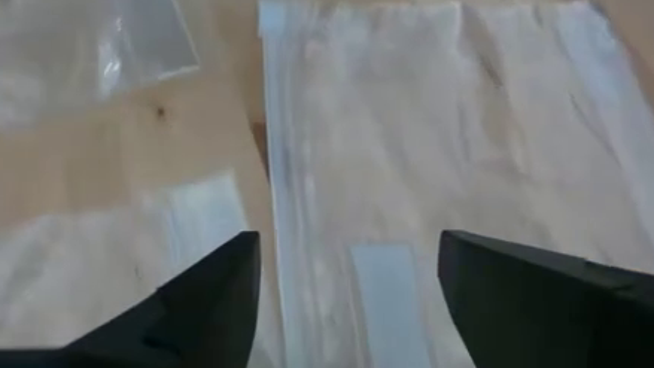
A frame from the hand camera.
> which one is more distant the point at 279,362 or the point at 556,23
point at 556,23
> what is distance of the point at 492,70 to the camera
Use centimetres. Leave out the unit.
19.5
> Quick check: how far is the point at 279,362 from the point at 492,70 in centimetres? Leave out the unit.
13.7
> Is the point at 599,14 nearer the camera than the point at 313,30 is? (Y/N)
N
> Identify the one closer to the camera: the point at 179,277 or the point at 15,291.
point at 179,277
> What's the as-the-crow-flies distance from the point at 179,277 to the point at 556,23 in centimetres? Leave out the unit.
20.2
